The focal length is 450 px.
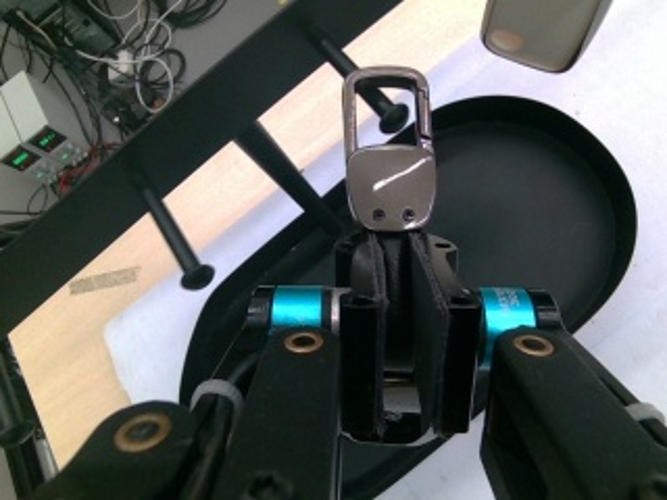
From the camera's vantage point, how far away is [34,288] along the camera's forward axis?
14.2 centimetres

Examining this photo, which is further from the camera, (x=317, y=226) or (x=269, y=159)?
(x=317, y=226)

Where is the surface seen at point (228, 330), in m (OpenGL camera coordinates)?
(-0.071, -0.054, -0.310)

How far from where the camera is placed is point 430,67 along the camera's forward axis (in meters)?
0.34

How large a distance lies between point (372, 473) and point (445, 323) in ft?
0.72

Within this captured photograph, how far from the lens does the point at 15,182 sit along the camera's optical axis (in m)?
1.31

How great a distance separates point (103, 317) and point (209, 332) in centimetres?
12.6

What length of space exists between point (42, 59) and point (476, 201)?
1437mm

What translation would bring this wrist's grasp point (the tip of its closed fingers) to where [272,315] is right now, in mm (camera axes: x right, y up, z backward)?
(-25, -5, 26)

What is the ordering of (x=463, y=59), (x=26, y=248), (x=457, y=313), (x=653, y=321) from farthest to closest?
(x=463, y=59) → (x=653, y=321) → (x=26, y=248) → (x=457, y=313)

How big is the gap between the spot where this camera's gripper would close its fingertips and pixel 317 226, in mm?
196

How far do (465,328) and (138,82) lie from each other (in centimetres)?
134.7

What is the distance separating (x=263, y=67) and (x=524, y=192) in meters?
0.21

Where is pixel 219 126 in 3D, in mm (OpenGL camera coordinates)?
(-34, 37, -135)

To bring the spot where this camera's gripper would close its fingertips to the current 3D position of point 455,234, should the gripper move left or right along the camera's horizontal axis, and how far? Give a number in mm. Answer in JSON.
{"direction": "right", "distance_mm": 65}

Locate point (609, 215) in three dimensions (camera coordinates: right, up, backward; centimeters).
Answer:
(16.5, 2.1, -26.3)

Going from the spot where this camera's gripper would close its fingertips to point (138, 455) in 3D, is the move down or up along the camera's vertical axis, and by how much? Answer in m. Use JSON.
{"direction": "down", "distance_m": 0.017}

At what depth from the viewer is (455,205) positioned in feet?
0.95

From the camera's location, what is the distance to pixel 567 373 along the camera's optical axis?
0.06 meters

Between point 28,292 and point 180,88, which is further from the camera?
point 180,88

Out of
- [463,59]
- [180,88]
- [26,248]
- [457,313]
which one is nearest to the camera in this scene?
[457,313]

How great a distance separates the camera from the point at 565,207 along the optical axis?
0.27 meters

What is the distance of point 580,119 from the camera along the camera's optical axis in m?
0.29

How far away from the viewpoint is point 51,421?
362 mm

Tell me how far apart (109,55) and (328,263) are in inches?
50.19

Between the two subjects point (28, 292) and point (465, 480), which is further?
point (465, 480)

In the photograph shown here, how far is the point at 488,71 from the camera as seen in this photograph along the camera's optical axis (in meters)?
0.31
